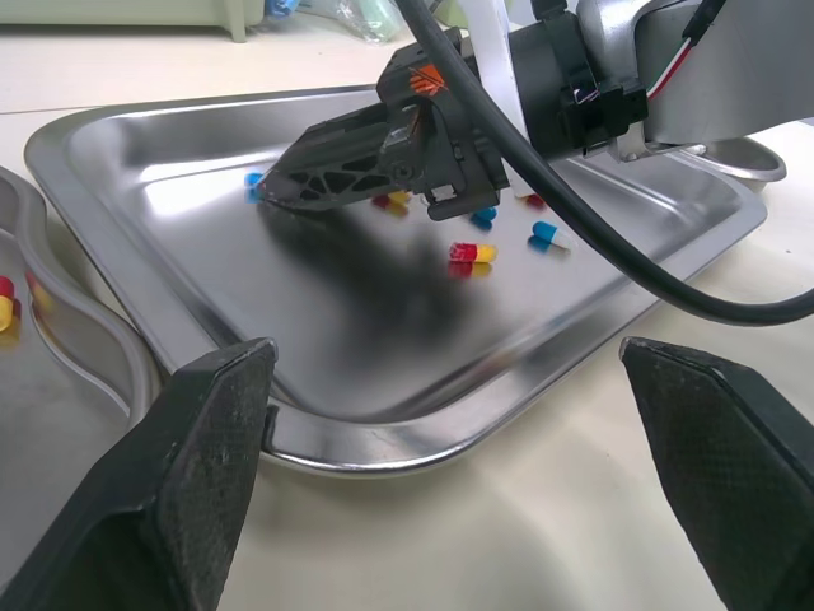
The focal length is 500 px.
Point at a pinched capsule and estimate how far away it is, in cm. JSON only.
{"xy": [462, 253], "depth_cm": 20.1}
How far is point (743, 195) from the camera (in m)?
0.26
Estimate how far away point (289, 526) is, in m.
0.11
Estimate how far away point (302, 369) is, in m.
0.14
